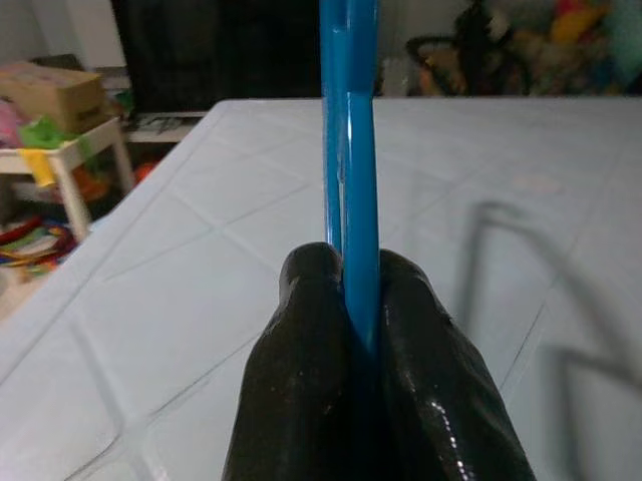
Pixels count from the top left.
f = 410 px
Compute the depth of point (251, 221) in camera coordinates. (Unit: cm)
Approx. 31.3 cm
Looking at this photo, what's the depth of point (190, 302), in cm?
Approx. 22.9 cm
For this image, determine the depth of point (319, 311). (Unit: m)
Approx. 0.067 m
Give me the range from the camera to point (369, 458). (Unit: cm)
Approx. 6.6 cm
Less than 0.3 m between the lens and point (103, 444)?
Yes
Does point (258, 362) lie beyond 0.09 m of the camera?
No
